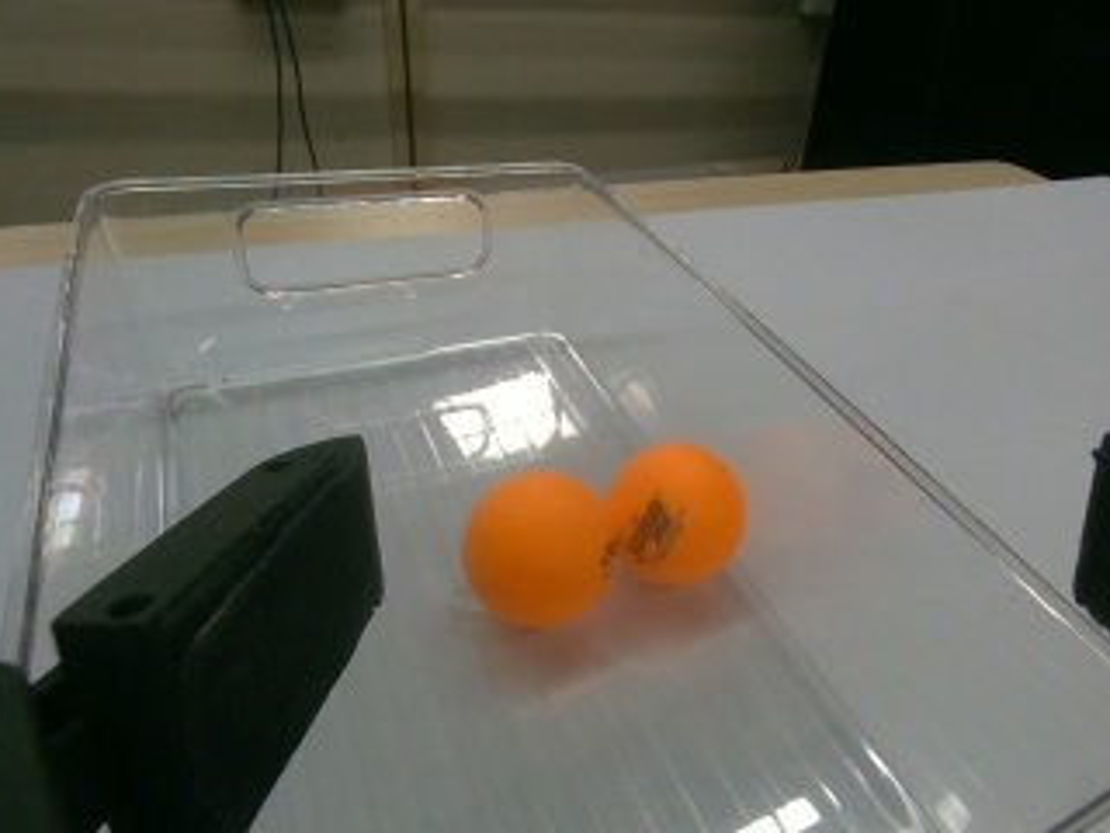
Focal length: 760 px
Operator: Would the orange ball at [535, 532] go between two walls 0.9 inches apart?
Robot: no
